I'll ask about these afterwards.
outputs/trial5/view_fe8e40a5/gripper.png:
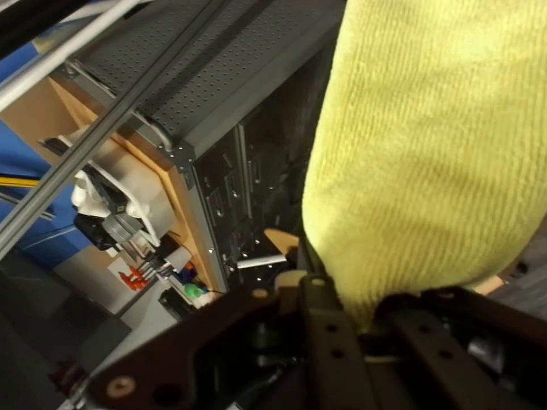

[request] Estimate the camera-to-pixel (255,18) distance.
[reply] Approx. 4.4 ft.
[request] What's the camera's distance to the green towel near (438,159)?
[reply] Approx. 0.4 ft.
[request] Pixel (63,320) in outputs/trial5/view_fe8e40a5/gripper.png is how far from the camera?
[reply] Approx. 6.8 ft.
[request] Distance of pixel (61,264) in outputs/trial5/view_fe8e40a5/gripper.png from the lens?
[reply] Approx. 7.8 ft.
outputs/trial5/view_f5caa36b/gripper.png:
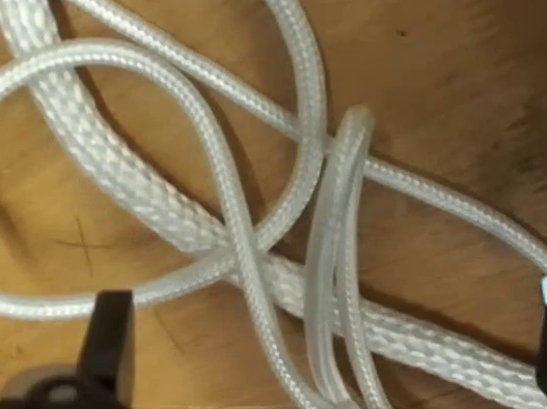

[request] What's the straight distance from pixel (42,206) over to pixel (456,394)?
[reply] Approx. 0.4 ft.
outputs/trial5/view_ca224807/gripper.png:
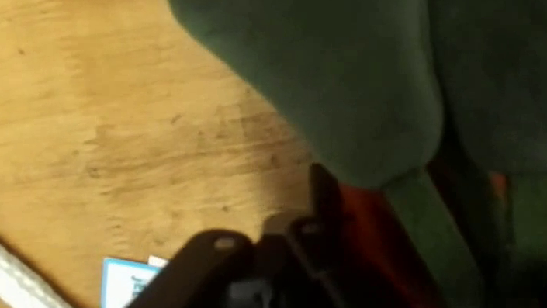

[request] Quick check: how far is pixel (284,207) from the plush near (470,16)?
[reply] Approx. 0.3 ft.
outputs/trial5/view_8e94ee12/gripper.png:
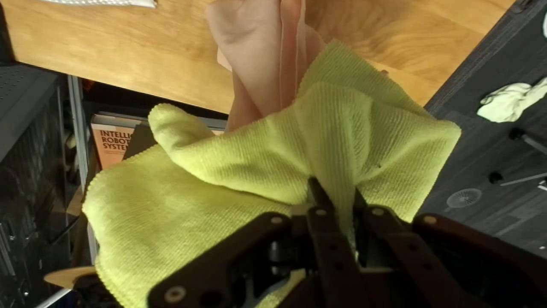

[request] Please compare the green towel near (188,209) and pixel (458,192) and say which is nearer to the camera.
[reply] The green towel near (188,209).
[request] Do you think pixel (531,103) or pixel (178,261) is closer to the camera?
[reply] Pixel (178,261).
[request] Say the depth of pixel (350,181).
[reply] Approx. 0.5 ft.
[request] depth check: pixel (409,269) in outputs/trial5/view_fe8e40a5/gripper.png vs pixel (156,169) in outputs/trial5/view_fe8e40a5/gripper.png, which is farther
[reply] Pixel (156,169) in outputs/trial5/view_fe8e40a5/gripper.png.
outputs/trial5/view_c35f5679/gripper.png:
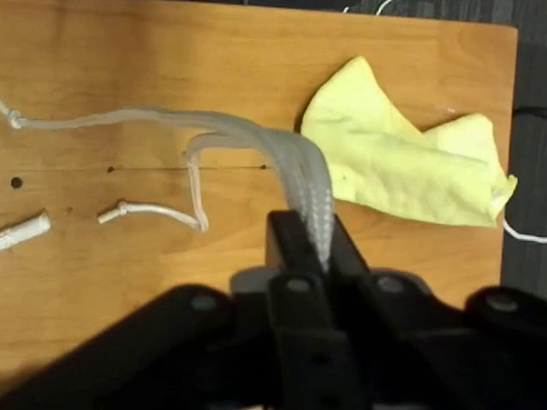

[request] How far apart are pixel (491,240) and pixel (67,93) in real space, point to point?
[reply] Approx. 1.6 ft.
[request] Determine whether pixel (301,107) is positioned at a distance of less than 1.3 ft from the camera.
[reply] No.
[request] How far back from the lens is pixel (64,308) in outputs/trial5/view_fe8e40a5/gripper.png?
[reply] Approx. 6.9 ft.
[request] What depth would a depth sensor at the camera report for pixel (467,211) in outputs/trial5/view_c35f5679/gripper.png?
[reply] Approx. 1.9 ft.
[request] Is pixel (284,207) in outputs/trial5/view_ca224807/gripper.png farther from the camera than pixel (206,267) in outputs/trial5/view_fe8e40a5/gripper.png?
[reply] No.
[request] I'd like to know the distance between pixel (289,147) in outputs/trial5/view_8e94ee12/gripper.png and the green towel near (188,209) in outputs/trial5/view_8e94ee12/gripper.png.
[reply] Approx. 0.2 ft.
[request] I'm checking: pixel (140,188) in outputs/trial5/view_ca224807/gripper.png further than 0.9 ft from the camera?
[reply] No.
